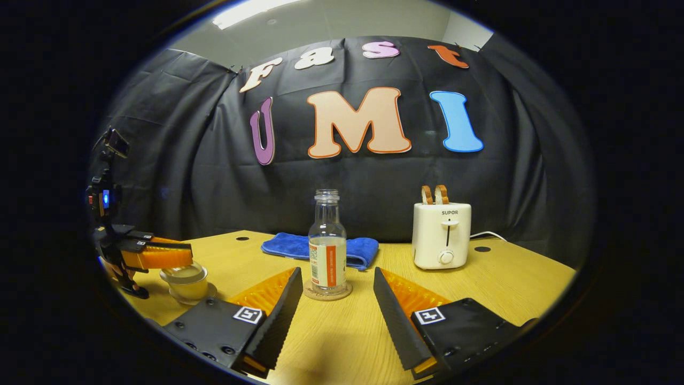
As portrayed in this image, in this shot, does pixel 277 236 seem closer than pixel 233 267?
No

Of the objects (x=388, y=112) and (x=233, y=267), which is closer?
(x=233, y=267)

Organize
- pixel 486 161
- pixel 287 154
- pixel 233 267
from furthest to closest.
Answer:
pixel 287 154 > pixel 486 161 > pixel 233 267

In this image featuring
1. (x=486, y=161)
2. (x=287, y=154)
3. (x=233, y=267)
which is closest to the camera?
(x=233, y=267)

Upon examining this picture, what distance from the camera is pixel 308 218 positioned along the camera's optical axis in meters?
0.659

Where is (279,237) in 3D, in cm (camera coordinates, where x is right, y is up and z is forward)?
(-22.6, -16.4, 55.9)

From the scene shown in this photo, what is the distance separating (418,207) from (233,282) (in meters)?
0.455

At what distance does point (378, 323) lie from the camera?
175 millimetres

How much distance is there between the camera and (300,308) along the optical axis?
0.220 metres

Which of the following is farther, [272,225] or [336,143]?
[272,225]

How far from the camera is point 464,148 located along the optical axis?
0.455m

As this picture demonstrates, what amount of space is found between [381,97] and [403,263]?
63.6cm

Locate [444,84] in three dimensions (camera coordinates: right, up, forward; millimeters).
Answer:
(408, 512, 451)

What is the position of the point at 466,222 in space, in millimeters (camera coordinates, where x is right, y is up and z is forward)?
(253, -60, 283)

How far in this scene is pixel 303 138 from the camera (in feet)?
2.112

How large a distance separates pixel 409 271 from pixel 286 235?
1.465 feet

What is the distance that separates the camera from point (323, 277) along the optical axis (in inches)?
10.02

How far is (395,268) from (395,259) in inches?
2.37

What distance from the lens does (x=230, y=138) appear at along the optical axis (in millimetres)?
829

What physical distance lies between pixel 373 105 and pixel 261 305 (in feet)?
2.217

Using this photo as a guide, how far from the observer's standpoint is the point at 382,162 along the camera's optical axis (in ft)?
1.814

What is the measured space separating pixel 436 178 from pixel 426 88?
410mm

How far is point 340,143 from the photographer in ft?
1.943
